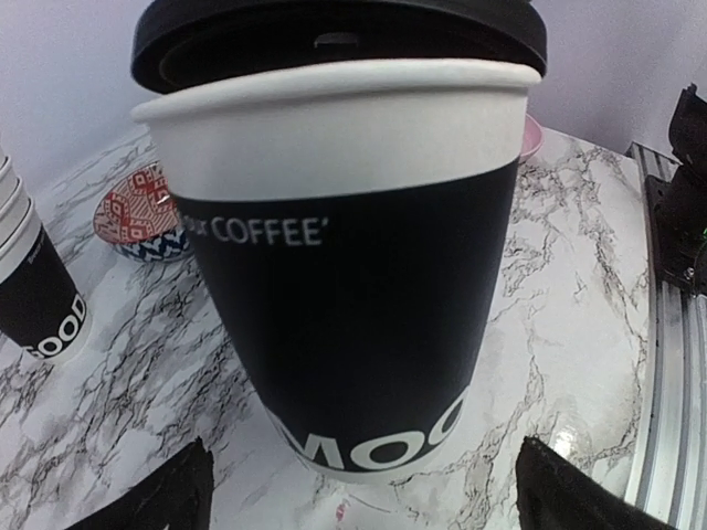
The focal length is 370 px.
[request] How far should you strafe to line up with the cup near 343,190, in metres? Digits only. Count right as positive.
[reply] -0.003
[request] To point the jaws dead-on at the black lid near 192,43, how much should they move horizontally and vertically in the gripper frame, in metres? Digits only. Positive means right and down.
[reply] (-0.026, -0.100)
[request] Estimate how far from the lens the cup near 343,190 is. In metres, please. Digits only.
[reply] 0.047
